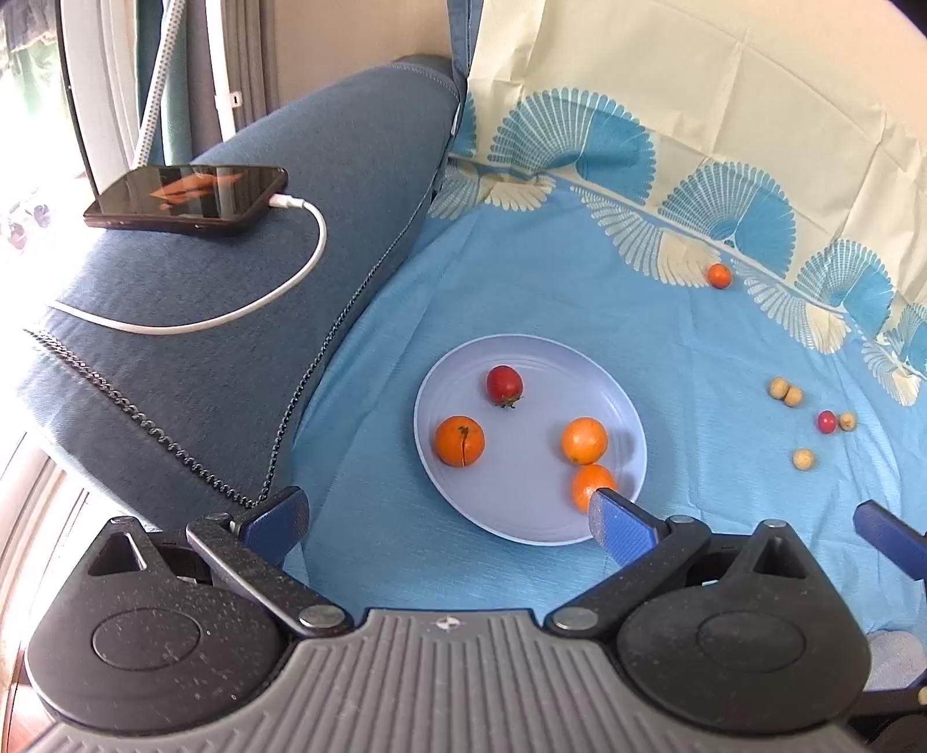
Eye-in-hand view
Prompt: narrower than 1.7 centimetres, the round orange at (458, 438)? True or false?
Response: false

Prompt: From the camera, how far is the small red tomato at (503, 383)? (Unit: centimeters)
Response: The small red tomato at (503, 383) sits about 35.0 centimetres away.

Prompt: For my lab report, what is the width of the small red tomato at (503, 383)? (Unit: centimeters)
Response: It measures about 3.0 centimetres.

